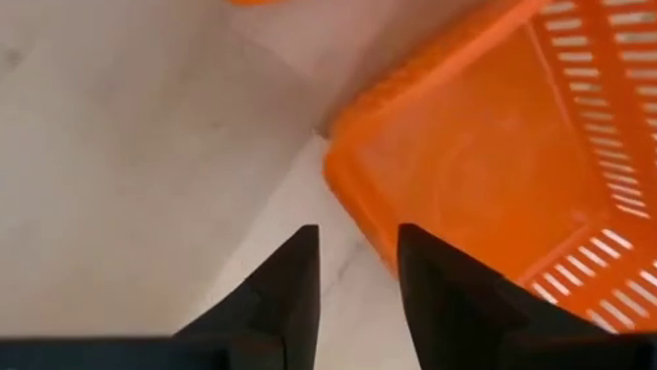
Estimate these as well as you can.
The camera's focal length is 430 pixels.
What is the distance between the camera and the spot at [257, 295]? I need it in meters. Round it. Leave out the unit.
0.07
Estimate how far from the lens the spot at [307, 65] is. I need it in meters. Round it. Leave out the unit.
0.15
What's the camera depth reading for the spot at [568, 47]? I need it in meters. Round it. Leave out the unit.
0.17
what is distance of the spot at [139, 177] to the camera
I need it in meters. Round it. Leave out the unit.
0.15
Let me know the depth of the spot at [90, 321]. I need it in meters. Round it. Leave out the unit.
0.17
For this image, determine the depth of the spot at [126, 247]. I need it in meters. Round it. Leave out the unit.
0.16
